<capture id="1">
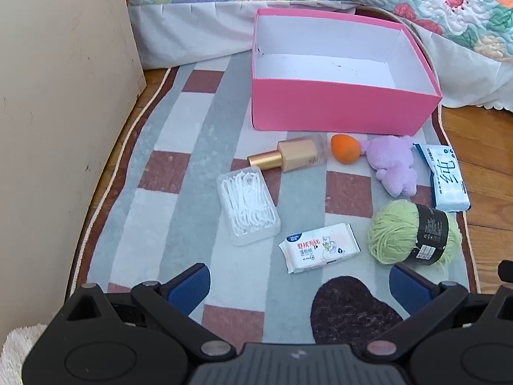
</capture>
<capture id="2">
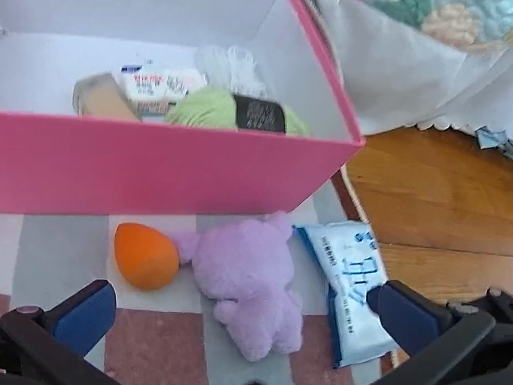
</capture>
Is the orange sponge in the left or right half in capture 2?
left
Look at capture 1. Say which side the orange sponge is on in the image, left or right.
right
